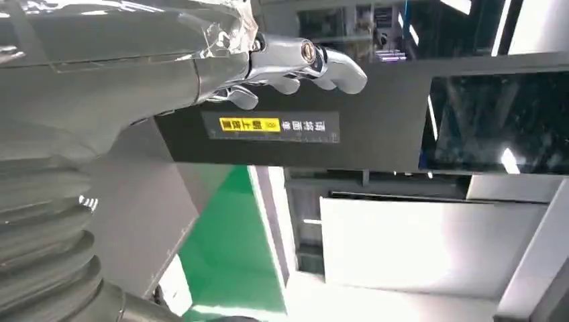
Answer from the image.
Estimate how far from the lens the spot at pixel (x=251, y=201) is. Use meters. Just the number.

1.045

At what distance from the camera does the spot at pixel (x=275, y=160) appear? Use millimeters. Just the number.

454

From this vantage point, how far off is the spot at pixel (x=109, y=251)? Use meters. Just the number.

0.384

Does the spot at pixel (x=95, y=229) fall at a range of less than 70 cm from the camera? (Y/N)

Y

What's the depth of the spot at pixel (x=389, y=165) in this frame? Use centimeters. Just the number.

40.5

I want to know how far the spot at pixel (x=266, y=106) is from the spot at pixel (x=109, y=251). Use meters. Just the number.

0.292

